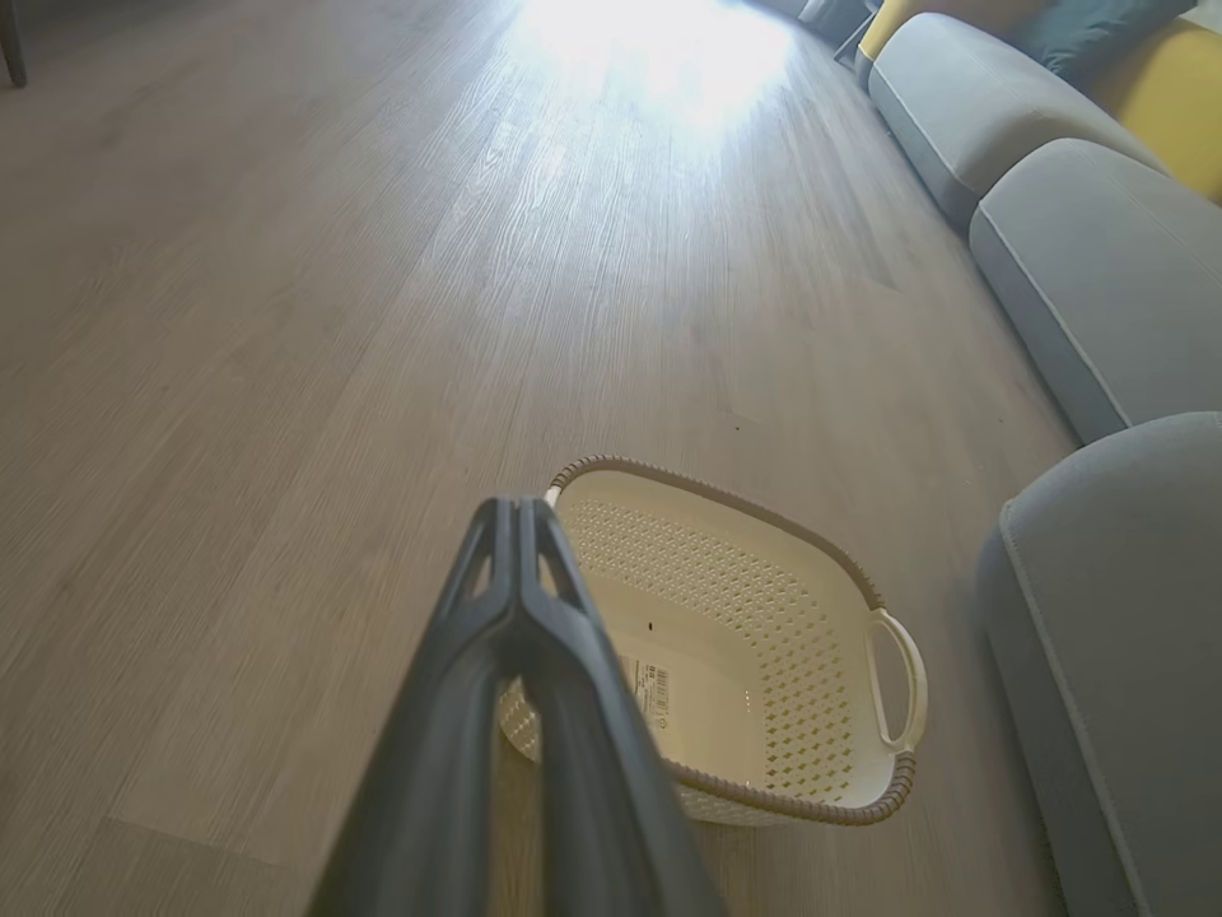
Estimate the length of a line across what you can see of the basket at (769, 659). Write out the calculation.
Real span ≈ 26.0 cm
Edges: (689, 478), (842, 823)
Span in pixels = √((842 - 689)² + (823 - 478)²) = 377 px
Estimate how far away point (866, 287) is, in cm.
126.2
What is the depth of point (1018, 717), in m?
0.611
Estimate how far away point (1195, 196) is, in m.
1.197
